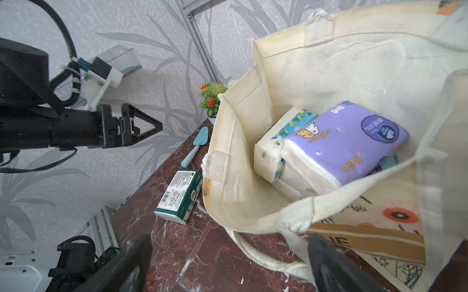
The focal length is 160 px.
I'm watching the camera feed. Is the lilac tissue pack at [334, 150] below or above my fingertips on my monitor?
above
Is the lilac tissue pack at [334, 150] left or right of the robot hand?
right
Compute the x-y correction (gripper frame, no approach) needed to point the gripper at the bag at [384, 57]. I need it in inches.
right 8.4, up 3.6
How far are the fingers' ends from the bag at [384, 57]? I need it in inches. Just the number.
11.9
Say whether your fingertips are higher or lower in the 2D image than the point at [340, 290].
higher
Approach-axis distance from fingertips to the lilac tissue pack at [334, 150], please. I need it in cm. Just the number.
13.6
